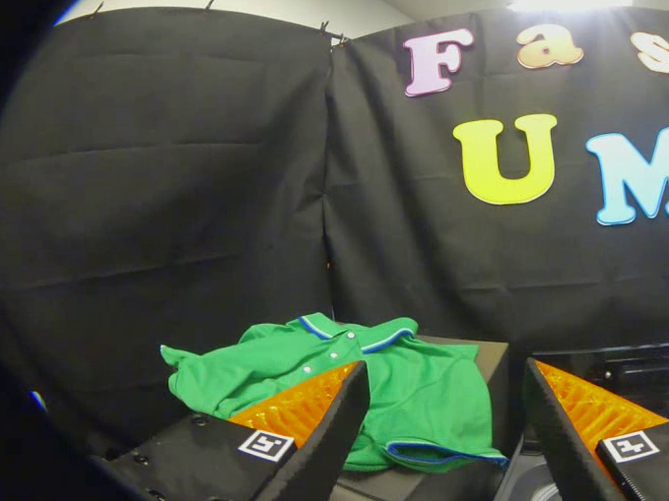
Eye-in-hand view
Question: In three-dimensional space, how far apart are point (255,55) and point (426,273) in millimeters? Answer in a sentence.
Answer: My estimate is 1043 mm.

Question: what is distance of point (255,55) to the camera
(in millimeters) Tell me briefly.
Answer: Roughly 916 mm from the viewpoint.

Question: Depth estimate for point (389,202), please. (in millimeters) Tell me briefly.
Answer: 1015 mm.

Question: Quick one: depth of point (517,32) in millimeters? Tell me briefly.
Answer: About 751 mm.

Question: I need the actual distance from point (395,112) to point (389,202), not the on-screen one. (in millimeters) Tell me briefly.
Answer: Estimated: 363 mm.

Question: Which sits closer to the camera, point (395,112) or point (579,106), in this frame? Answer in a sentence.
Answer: Point (579,106) is in front.

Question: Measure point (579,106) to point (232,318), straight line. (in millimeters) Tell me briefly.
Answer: Close to 1245 mm.

